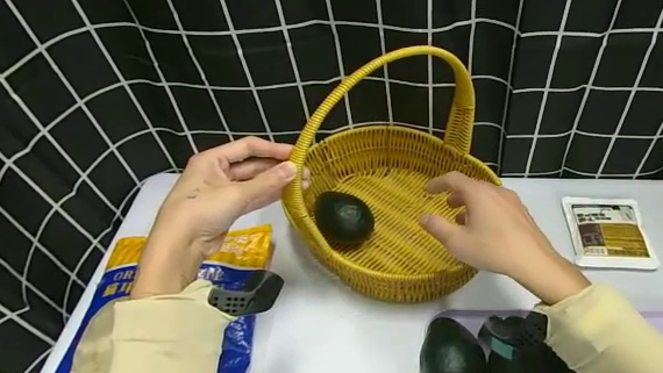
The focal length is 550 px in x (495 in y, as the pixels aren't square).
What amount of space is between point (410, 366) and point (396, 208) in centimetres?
22.0

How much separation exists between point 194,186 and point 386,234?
0.941 feet

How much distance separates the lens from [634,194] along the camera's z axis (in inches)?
26.32

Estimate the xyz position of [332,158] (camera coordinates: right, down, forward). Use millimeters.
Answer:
(2, -40, 732)

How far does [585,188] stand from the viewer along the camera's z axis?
2.263 ft

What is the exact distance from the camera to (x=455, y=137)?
66.0 centimetres

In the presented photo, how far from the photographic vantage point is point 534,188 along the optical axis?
0.699m

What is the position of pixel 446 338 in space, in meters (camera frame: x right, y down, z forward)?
(0.113, 0.167, 0.541)

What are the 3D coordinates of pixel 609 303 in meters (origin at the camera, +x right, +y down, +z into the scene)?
(0.195, 0.093, 0.367)

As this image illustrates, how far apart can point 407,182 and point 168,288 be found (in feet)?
1.273

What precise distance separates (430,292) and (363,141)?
0.243 meters

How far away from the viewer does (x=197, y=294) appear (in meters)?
0.436

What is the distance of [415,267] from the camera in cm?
64.8

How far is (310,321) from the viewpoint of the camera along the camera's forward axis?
0.616 m

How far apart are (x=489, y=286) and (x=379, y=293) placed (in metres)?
0.120

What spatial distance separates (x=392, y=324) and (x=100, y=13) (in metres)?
0.477

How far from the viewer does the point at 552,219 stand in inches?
25.96

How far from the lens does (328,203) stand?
2.171 ft
